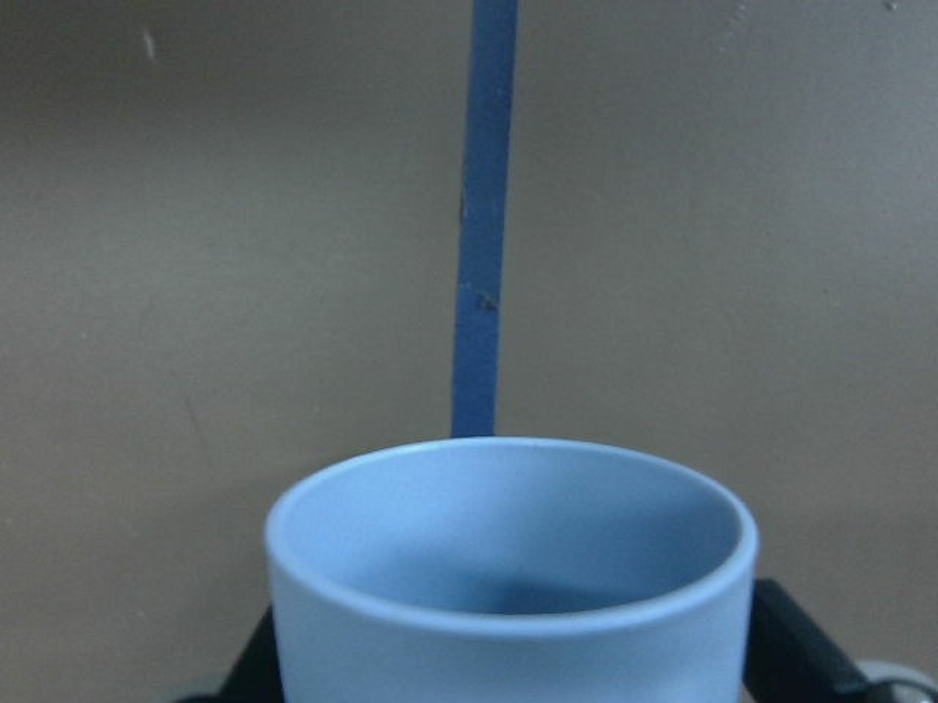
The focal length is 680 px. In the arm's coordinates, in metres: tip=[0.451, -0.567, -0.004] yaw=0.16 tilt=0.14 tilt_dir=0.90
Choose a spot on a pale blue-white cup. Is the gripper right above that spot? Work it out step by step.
Pale blue-white cup: pixel (490, 570)
Spot straight below the gripper: (522, 598)
Offset right in the image ≈ -0.009 m
Offset up in the image ≈ 0.012 m
Image right, in the arm's axes = (cos(yaw), sin(yaw)) = (cos(0.16), sin(0.16)) = (0.987, 0.159)
Image up, in the arm's axes = (-sin(yaw), cos(yaw)) = (-0.159, 0.987)
Move = offset right · image right + offset up · image up = -0.009 · (0.987, 0.159) + 0.012 · (-0.159, 0.987) = (-0.011, 0.010) m
New position = tip + move = (0.451, -0.567) + (-0.011, 0.010) = (0.440, -0.557) m
Distance to move = √((-0.011)² + 0.010²) = 0.015 m
Lined up (within 0.02 m)? 0.015 < 0.02, so yes
